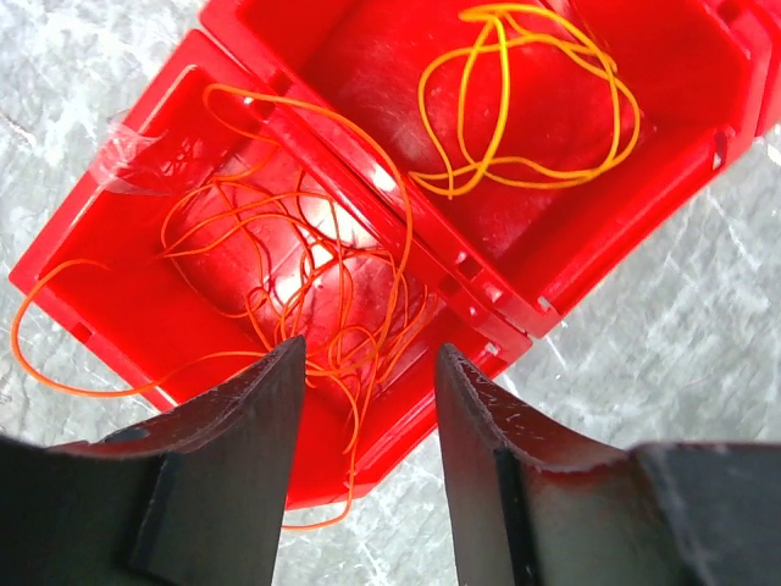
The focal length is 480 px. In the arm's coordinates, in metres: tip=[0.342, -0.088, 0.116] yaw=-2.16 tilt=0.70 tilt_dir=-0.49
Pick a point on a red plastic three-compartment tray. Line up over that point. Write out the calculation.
Red plastic three-compartment tray: pixel (508, 256)
Spot straight below the gripper: (393, 297)
Offset right in the image ≈ 0.056 m
Offset up in the image ≈ 0.021 m
Image right, in the arm's axes = (cos(yaw), sin(yaw)) = (cos(-2.16), sin(-2.16)) = (-0.556, -0.831)
Image up, in the arm's axes = (-sin(yaw), cos(yaw)) = (0.831, -0.556)
Move = offset right · image right + offset up · image up = 0.056 · (-0.556, -0.831) + 0.021 · (0.831, -0.556) = (-0.014, -0.058) m
Goal = tip + move = (0.342, -0.088) + (-0.014, -0.058) = (0.328, -0.146) m
Length of the move = √((-0.014)² + (-0.058)²) = 0.060 m
Lined up before moving (within 0.02 m)? 0.060 ≥ 0.02, so no
